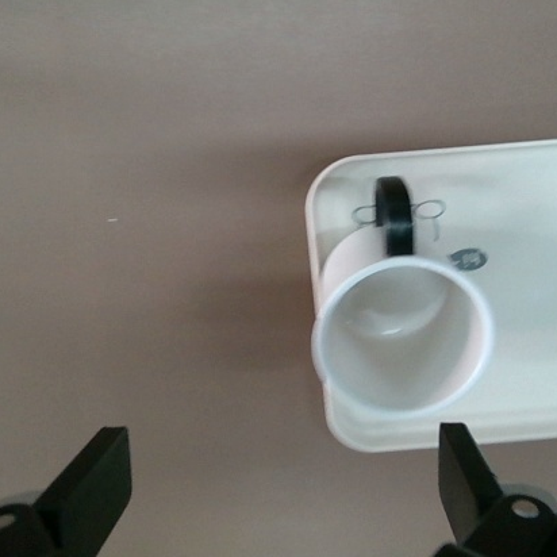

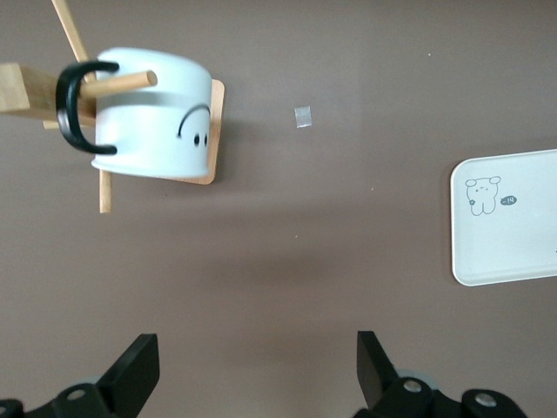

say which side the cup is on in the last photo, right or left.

left

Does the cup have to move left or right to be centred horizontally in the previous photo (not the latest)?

left

